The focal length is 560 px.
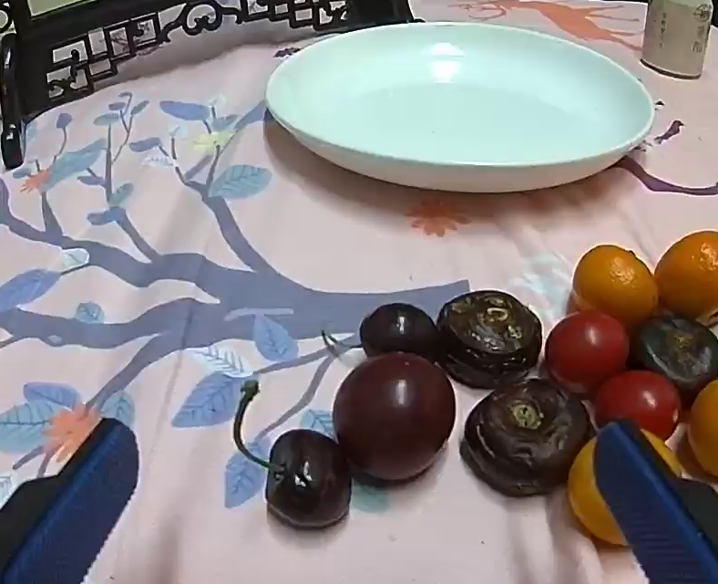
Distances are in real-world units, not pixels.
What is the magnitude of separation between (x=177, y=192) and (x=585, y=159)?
0.22 metres

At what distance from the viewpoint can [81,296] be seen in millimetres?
253

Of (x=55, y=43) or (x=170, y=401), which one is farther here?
(x=55, y=43)

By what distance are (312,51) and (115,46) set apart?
7.43 inches

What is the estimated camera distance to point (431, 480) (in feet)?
0.59

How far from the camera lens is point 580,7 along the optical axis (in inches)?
23.58

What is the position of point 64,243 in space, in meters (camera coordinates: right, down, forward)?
(-0.168, -0.026, 0.288)

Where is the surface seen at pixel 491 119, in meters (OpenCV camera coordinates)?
(0.089, -0.115, 0.357)

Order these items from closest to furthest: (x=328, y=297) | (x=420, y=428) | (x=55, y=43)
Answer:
1. (x=420, y=428)
2. (x=328, y=297)
3. (x=55, y=43)

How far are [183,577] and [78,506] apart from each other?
8.8cm

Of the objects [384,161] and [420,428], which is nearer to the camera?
[420,428]

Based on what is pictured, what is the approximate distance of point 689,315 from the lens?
8.01 inches

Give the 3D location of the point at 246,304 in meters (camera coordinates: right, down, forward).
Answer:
(-0.049, 0.006, 0.241)

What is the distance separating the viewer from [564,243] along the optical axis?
0.870 ft

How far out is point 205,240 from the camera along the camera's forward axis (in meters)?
0.27

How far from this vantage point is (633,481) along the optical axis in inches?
3.67

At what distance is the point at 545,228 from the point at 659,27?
31.5 cm

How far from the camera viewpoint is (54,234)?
0.29 metres

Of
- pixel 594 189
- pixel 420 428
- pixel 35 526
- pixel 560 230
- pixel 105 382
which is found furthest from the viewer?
pixel 594 189

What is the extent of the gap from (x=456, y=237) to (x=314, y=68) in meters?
0.20

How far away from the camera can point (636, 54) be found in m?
0.48

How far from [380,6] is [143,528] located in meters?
0.49

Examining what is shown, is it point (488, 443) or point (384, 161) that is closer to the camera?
point (488, 443)
